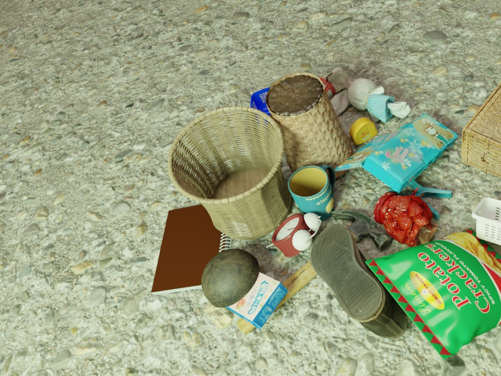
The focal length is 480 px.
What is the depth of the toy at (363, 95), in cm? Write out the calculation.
Opposite edges: (326, 78), (410, 111)
Real size: about 21.5 cm
Size in pixels = sqrt((410 - 326)^2 + (111 - 78)^2) = 90 px
Distance from the camera = focal length * real size / size in pixels = 480 * 21.5 / 90 = 114.7 cm
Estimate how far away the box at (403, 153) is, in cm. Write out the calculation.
Opposite edges: (334, 170), (457, 135)
Real size: about 26.6 cm
Size in pixels = sqrt((457 - 334)^2 + (170 - 135)^2) = 128 px
Distance from the camera = focal length * real size / size in pixels = 480 * 26.6 / 128 = 99.8 cm
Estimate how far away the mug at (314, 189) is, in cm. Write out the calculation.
Opposite edges: (322, 165), (322, 220)
Real size: about 11.4 cm
Size in pixels = 220 - 165 = 55 px
Distance from the camera = focal length * real size / size in pixels = 480 * 11.4 / 55 = 99.5 cm
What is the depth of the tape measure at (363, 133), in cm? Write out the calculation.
Opposite edges: (350, 136), (374, 123)
Real size: about 6.3 cm
Size in pixels = sqrt((374 - 350)^2 + (136 - 123)^2) = 27 px
Distance from the camera = focal length * real size / size in pixels = 480 * 6.3 / 27 = 112.0 cm
